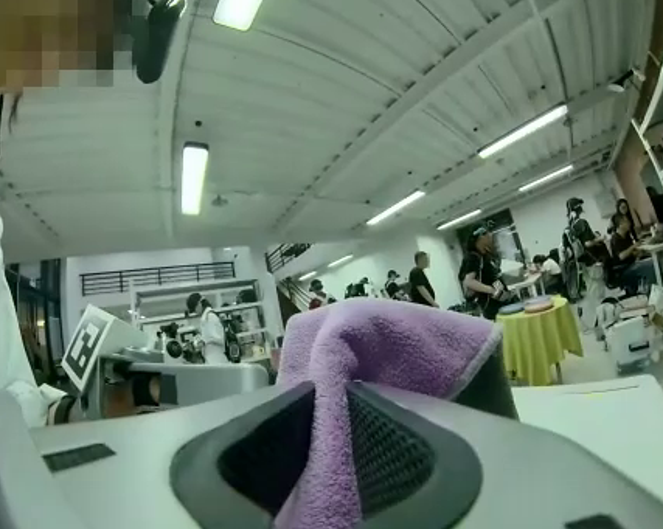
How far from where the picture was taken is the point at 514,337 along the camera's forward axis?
4.847 ft

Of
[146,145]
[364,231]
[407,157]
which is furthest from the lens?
[364,231]

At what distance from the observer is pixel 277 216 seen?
4.277m

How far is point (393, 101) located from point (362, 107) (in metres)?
0.332

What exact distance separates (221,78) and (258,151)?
1.011m

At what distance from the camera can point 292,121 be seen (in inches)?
83.90

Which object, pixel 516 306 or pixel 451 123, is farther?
pixel 451 123

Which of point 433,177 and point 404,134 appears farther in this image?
point 433,177

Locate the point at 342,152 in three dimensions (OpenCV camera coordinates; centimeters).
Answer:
(13.7, -142.6, 282.0)

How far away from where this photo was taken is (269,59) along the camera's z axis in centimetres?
140.8

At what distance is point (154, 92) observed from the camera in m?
1.316

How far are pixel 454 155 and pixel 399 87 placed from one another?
6.355ft

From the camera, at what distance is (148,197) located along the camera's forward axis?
2.542m

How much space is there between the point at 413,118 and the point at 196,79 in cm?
224.6

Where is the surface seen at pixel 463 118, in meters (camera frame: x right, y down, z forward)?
(1.672, -1.863, 2.471)

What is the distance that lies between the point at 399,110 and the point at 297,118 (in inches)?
40.41

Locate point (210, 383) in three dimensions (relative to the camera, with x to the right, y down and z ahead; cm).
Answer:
(-8.0, 7.9, 13.4)

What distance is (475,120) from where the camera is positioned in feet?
8.208

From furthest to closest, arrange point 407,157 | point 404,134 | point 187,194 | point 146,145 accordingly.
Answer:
point 407,157
point 404,134
point 187,194
point 146,145

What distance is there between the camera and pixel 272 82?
1.630m

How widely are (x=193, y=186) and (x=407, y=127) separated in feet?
8.223

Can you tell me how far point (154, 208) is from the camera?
280.7cm

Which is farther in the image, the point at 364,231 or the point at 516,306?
the point at 364,231
